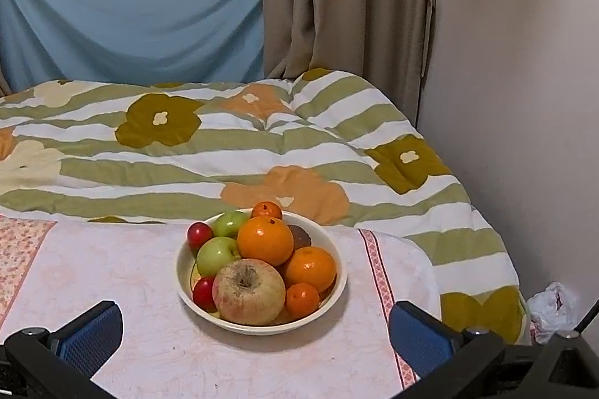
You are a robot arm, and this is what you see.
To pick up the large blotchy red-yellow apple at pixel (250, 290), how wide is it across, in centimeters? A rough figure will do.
7
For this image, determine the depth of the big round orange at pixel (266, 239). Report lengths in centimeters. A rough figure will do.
45
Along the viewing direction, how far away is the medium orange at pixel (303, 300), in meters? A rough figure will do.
0.42
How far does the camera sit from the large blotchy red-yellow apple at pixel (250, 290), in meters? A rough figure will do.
0.40
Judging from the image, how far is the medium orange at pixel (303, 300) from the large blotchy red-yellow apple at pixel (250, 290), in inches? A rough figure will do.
2
